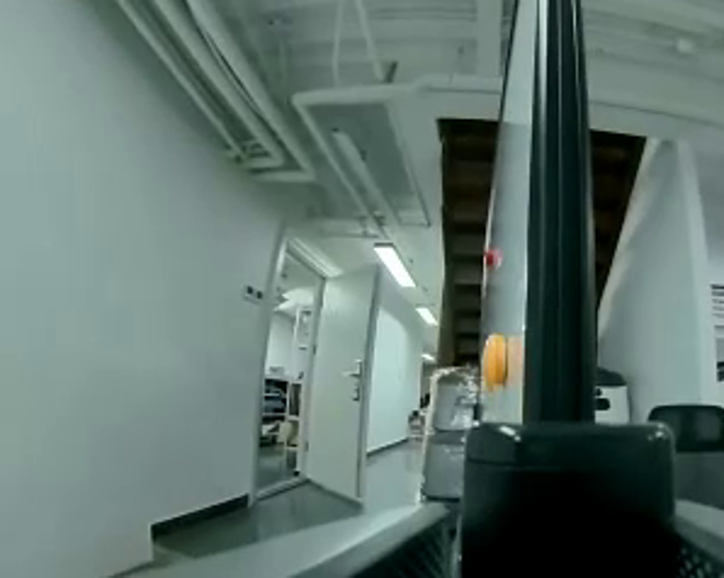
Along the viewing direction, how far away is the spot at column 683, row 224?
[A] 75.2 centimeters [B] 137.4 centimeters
[B] 137.4 centimeters
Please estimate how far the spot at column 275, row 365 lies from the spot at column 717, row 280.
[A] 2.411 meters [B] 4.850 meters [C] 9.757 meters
[B] 4.850 meters
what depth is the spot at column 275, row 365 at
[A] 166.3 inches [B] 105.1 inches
[A] 166.3 inches
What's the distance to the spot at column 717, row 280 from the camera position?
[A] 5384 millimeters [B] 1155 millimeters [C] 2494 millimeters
[C] 2494 millimeters
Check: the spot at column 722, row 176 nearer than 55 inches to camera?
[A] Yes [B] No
[B] No
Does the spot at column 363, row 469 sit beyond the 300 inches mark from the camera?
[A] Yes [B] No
[B] No
